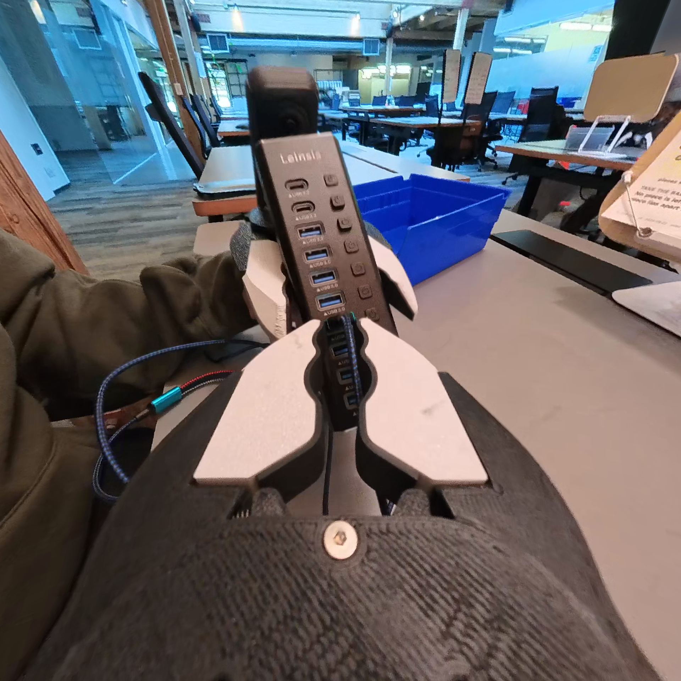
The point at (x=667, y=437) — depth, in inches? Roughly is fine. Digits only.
9
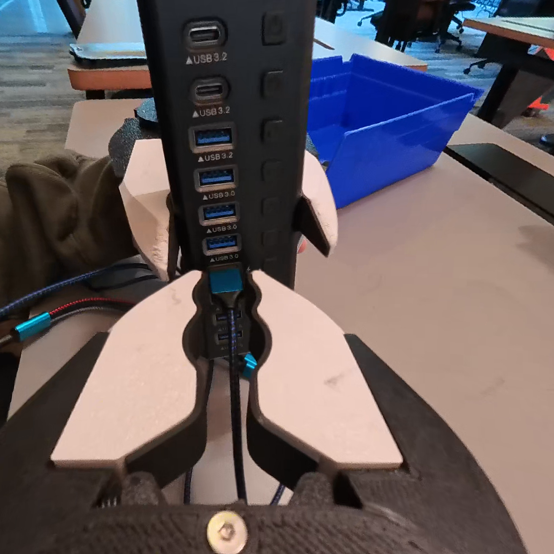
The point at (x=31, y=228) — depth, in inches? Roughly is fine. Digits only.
10
